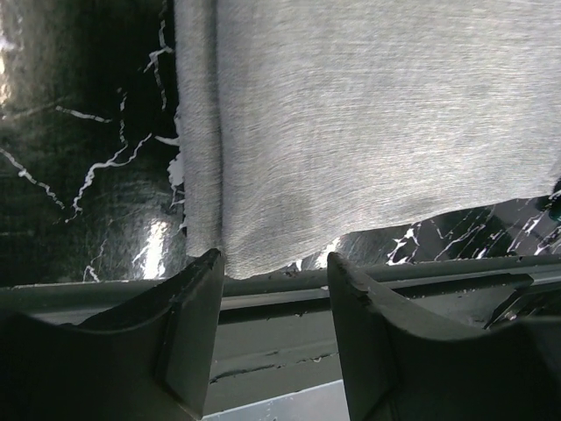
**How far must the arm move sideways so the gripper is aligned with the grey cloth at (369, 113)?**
4.1 cm right

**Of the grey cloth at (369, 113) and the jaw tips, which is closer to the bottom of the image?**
the jaw tips

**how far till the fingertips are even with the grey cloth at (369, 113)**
5.2 cm

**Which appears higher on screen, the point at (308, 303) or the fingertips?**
the fingertips

